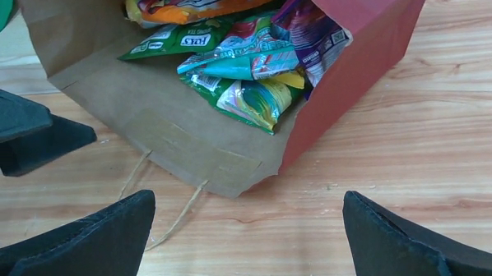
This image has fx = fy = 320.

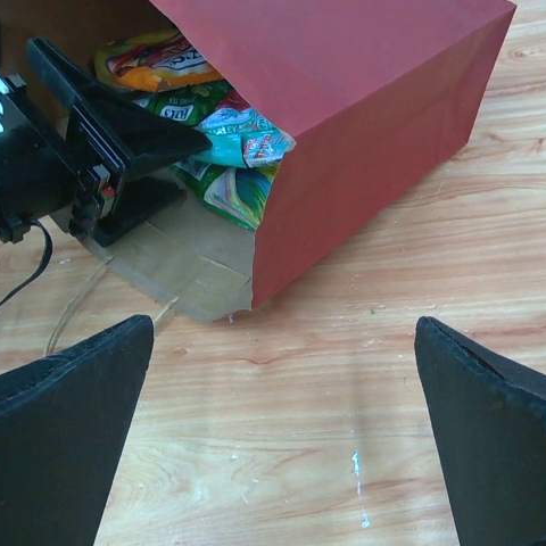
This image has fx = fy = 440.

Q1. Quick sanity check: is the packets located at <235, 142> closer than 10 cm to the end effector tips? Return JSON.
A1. {"estimate": false}

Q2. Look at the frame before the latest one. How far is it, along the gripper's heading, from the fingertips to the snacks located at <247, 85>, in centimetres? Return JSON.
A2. {"estimate_cm": 20.2}

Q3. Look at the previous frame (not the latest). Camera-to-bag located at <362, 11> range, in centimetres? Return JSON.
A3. {"estimate_cm": 16.5}

